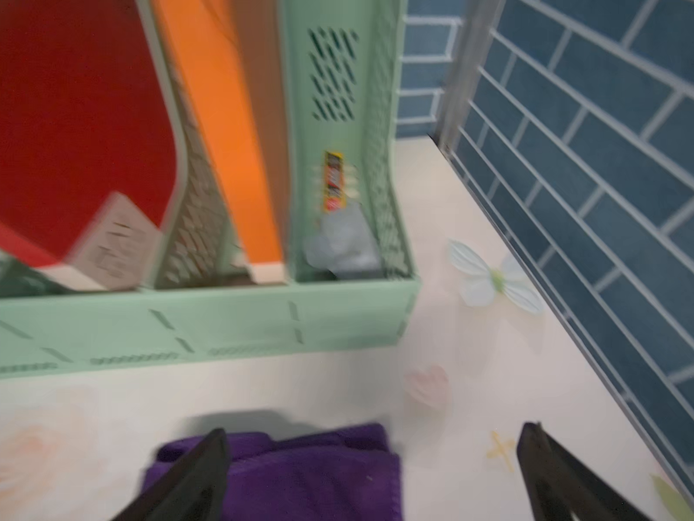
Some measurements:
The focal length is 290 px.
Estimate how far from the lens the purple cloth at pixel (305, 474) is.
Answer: around 18.8 centimetres
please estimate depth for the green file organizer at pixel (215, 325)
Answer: around 20.3 centimetres
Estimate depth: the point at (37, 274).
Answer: around 18.7 centimetres
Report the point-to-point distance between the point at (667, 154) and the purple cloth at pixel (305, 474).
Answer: around 35.5 centimetres
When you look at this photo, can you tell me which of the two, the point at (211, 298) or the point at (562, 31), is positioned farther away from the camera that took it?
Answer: the point at (562, 31)
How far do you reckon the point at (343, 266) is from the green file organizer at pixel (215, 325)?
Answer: around 12.6 centimetres
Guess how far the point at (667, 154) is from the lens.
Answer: around 22.2 centimetres
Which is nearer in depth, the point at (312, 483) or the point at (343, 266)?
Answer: the point at (312, 483)
